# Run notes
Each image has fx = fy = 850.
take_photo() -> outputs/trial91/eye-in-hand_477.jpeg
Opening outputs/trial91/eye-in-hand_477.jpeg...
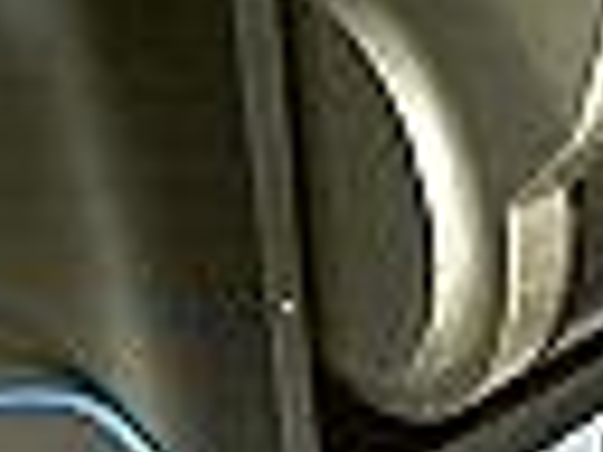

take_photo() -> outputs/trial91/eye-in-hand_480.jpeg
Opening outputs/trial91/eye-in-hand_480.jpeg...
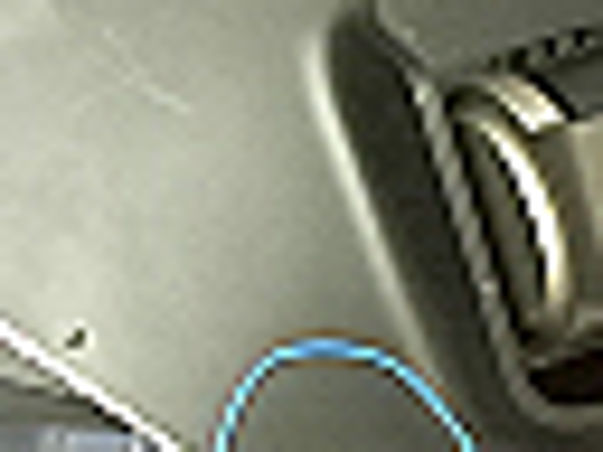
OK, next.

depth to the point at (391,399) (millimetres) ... 390
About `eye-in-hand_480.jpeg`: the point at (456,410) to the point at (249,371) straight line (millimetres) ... 100
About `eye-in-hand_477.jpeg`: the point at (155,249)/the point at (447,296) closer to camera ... point at (447,296)
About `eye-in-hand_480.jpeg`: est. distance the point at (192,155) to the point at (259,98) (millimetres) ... 40
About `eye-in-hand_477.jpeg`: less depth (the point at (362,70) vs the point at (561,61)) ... point at (561,61)
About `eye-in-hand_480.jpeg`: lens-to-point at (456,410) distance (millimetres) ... 394
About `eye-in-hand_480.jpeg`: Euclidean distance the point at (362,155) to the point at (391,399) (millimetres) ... 116
